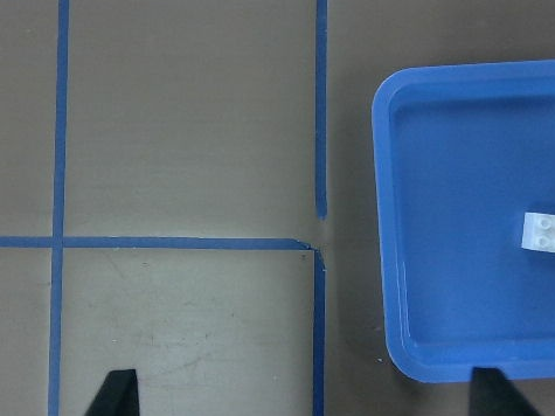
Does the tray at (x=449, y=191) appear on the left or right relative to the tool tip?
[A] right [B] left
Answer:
A
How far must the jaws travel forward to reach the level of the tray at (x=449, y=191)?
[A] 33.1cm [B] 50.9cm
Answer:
A
